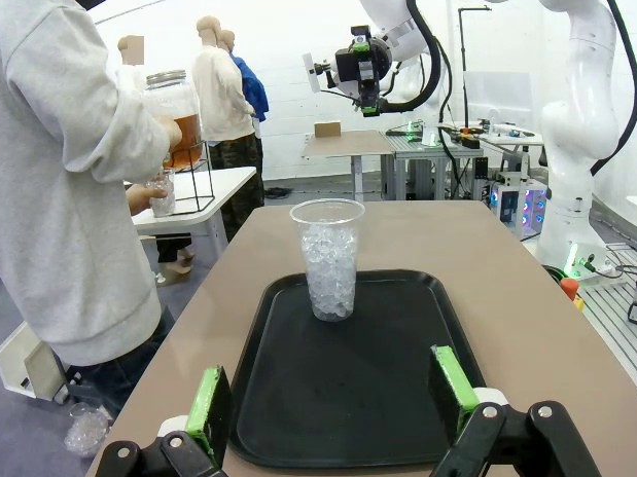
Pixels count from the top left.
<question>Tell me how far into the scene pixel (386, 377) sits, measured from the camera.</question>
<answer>Approximately 384 mm.</answer>
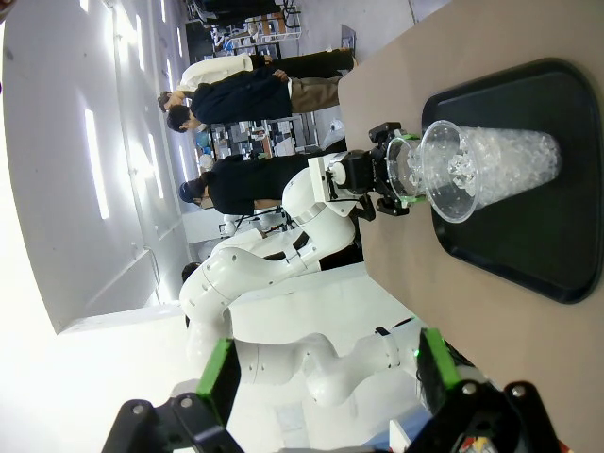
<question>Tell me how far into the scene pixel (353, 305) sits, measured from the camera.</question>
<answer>Approximately 1545 mm.</answer>
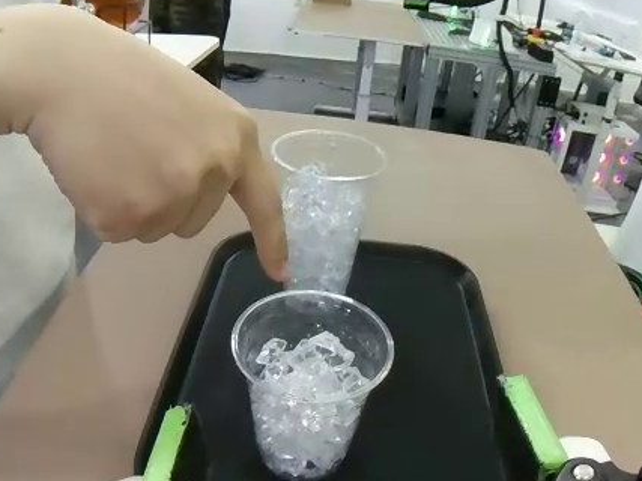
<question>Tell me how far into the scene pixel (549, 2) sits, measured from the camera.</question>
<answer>Approximately 2489 mm.</answer>
